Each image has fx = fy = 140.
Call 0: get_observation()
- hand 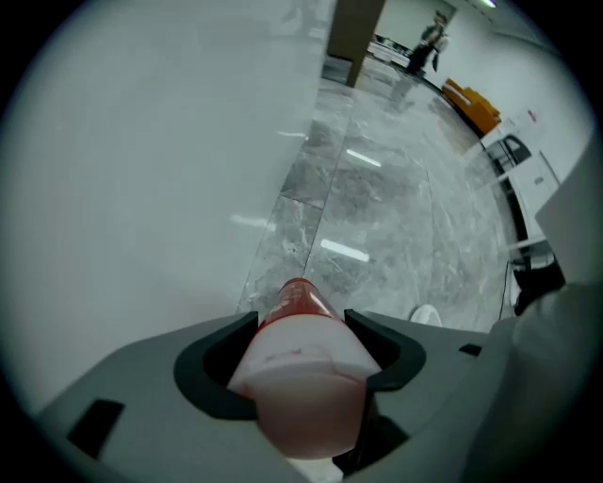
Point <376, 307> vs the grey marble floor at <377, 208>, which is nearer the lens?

point <376, 307>

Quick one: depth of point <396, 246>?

approx. 13.9 in

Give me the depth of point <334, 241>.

approx. 13.5 in

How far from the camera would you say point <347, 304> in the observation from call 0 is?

approx. 12.1 in

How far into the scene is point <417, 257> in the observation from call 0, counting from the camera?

approx. 13.9 in

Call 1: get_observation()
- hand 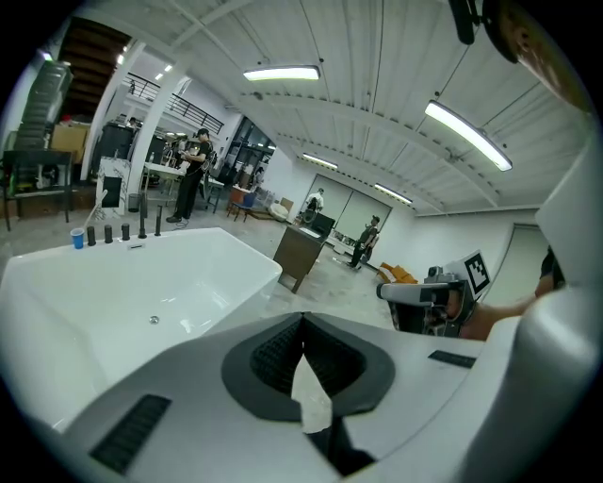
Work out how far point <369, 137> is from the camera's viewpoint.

approx. 86.7 in

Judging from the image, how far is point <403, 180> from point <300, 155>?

approx. 130.0 in

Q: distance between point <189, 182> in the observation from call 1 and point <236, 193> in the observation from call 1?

approx. 66.1 in

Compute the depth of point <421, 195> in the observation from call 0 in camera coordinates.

approx. 16.3 in

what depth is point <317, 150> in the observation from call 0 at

approx. 16.4 in

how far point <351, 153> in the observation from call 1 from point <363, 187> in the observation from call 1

approx. 64.2 in

